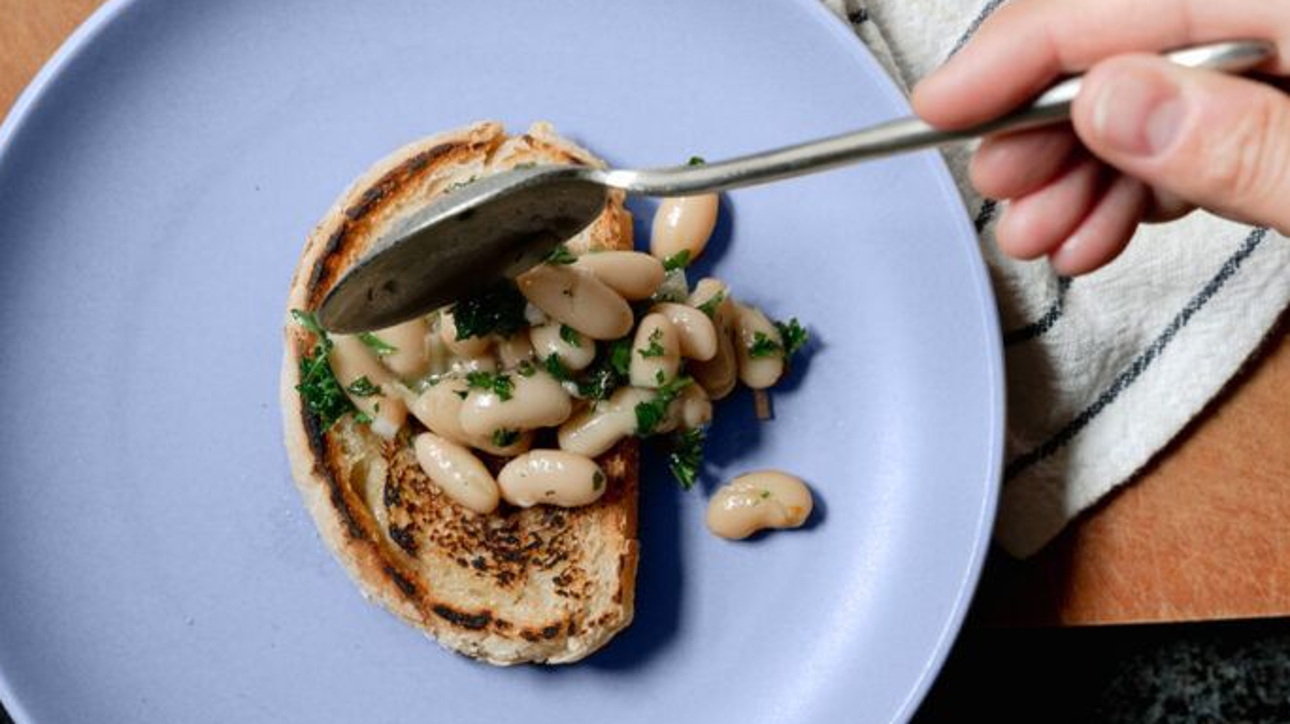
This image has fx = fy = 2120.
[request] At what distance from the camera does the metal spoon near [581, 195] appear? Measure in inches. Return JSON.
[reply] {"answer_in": 17.7}
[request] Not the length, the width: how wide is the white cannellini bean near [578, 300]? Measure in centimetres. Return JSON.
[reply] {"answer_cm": 1.2}
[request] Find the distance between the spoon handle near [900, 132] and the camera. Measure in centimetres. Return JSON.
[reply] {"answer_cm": 39.8}
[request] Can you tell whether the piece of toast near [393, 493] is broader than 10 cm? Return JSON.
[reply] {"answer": false}
